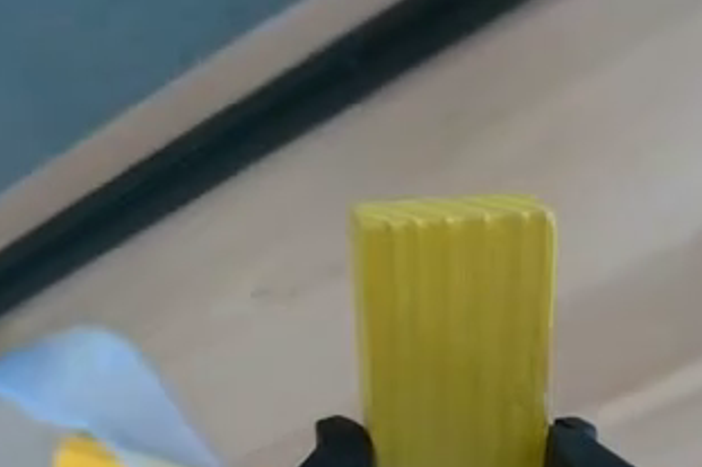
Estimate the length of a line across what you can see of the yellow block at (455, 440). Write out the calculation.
Actual span ≈ 2.3 cm
Edge pixels: (375, 445), (544, 435)
Span in pixels = √((544 - 375)² + (445 - 435)²) = 169 px
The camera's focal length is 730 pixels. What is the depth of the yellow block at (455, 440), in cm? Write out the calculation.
Depth = focal length × actual span / span in pixels = 730 × 2.3 / 169 = 9.9 cm
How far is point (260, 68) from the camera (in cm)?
23.9
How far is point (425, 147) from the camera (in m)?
0.255
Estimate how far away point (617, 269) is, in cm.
26.7
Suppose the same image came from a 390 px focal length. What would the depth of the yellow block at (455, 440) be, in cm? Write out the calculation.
Depth = focal length × actual span / span in pixels = 390 × 2.3 / 169 = 5.3 cm
